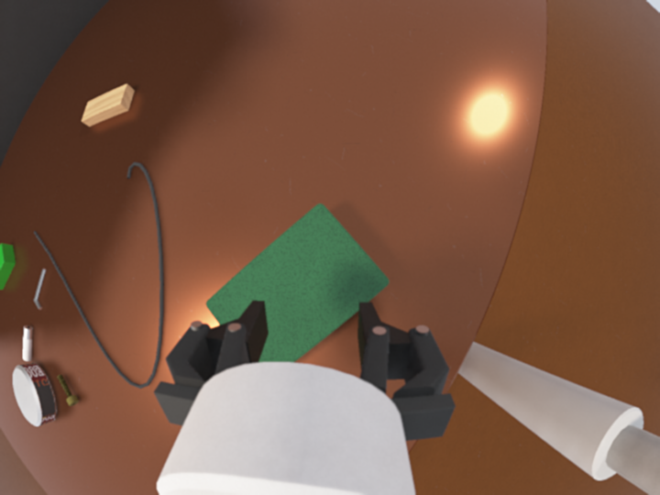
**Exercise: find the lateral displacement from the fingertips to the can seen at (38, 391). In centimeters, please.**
Probably 35.3 centimeters left.

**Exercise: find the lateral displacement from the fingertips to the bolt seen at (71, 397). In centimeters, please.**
Probably 29.0 centimeters left.

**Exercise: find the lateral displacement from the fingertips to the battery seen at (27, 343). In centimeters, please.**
Probably 40.2 centimeters left.

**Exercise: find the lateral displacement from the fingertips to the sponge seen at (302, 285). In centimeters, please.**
Probably 1.1 centimeters left.

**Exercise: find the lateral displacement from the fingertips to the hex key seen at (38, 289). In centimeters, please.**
Probably 37.1 centimeters left.

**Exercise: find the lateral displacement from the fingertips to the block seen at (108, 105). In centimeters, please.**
Probably 26.0 centimeters left.

